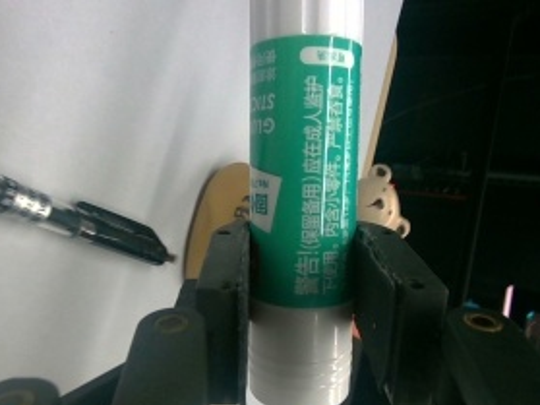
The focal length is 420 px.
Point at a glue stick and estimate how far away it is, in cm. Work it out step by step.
Pixel: (306, 33)
Edges: (251, 203), (355, 207)
Apparent span = sqrt((355 - 251)^2 + (207 - 203)^2) = 104 px
True span ≈ 2.0 cm
Depth = focal length * true span / apparent span = 420 * 2.0 / 104 = 8.1 cm
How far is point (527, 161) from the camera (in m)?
1.598
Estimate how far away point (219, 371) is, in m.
0.069
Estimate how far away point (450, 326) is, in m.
0.060
